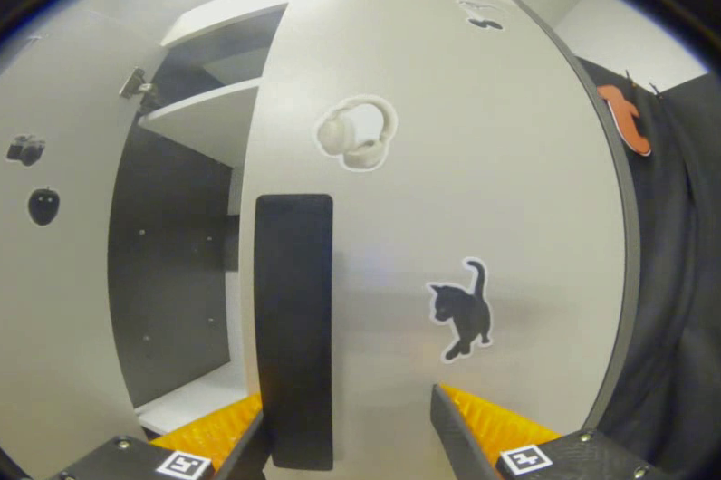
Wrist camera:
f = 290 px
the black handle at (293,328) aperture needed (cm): 3
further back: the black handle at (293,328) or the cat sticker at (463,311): cat sticker
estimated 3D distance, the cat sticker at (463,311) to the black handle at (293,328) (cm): 9
